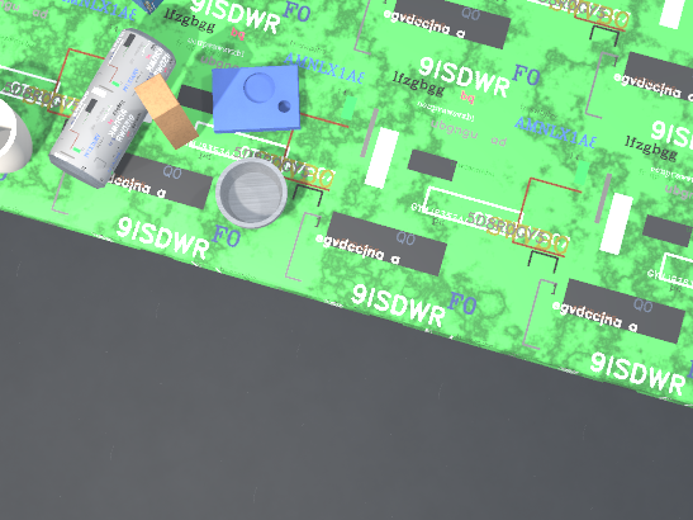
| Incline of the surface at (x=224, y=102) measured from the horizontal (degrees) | 0° |
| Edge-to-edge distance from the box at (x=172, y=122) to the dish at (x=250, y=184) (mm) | 45 millimeters |
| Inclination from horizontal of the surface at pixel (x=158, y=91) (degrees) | 0° |
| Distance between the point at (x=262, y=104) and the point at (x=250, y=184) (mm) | 72 millimeters |
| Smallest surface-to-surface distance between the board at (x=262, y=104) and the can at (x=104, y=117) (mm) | 31 millimeters |
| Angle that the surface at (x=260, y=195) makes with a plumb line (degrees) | 90° |
